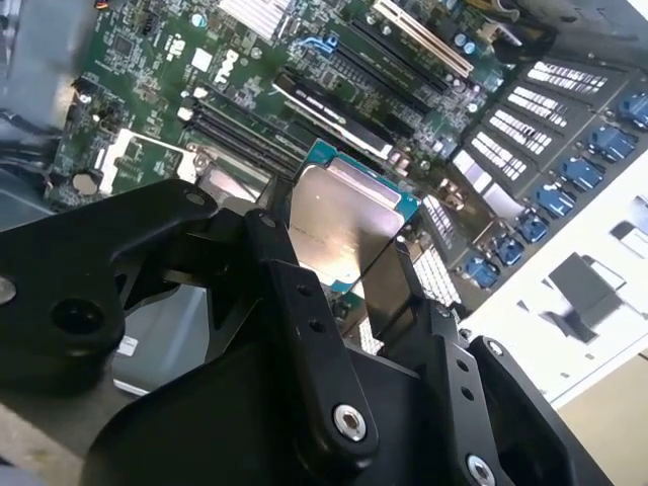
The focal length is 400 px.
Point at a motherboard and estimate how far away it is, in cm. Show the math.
Pixel: (189, 85)
Endpoints: (73, 103), (487, 103)
Size in pixels = 487 - 73 = 414 px
Actual size ~ 33.3 cm
Distance from the camera = focal length * actual size / size in pixels = 400 * 33.3 / 414 = 32.2 cm
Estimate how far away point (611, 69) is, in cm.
22.4
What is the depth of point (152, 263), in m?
0.09
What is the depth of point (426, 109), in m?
0.31
